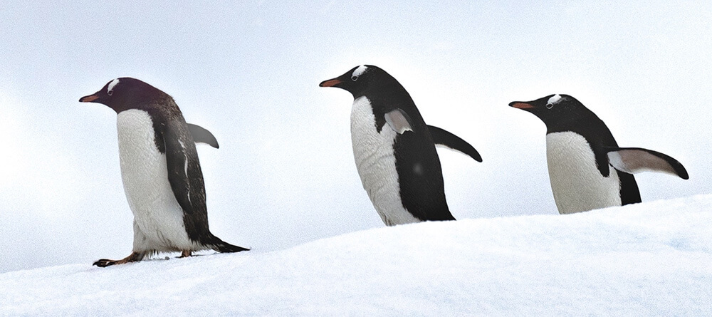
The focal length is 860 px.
depth from camera for the gentoo penguin at (159, 172)
Reply in plain English.
Answer: Its depth is about 2.92 metres.
